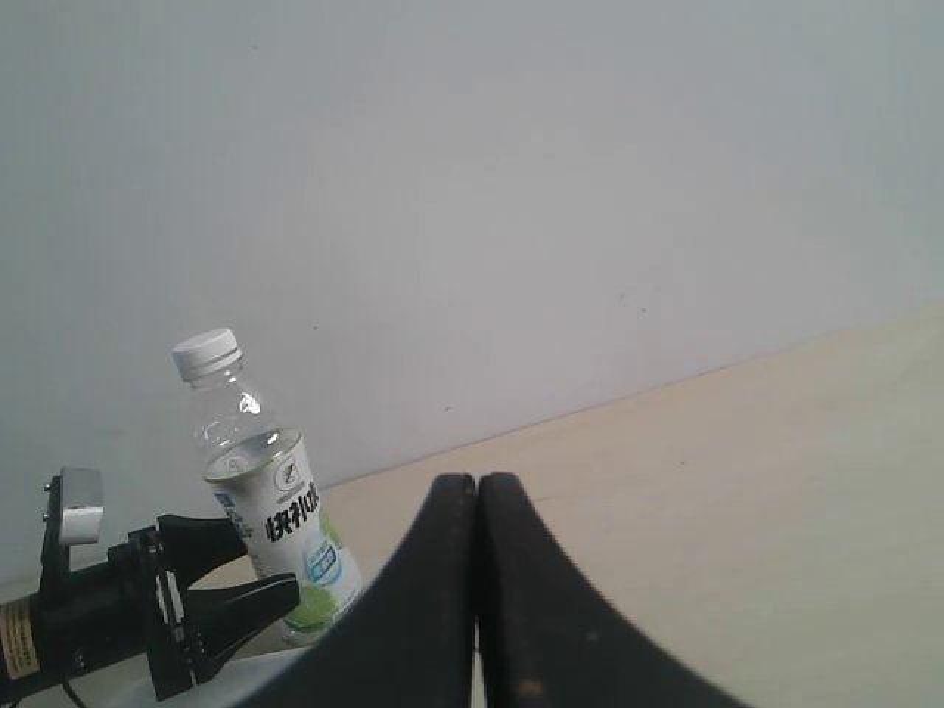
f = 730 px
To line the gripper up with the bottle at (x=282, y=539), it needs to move 12.0 cm left.
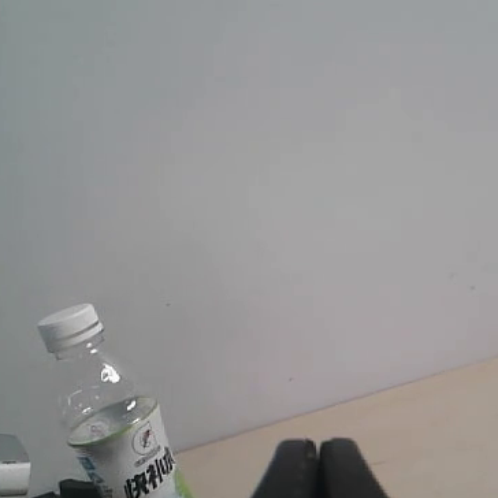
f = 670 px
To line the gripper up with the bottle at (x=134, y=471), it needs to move 12.0 cm left.
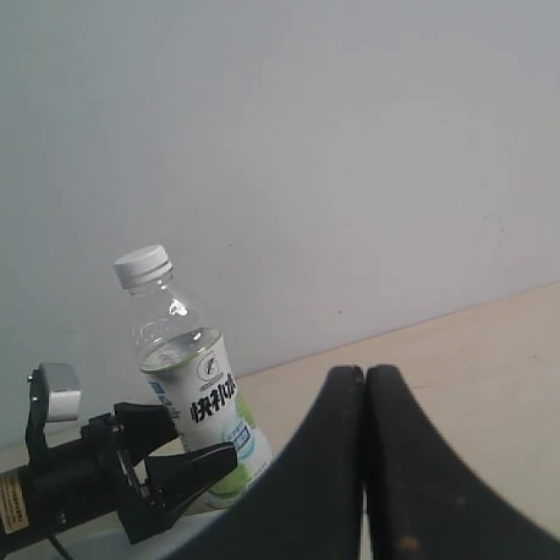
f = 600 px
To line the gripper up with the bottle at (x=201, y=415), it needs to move 12.1 cm left.
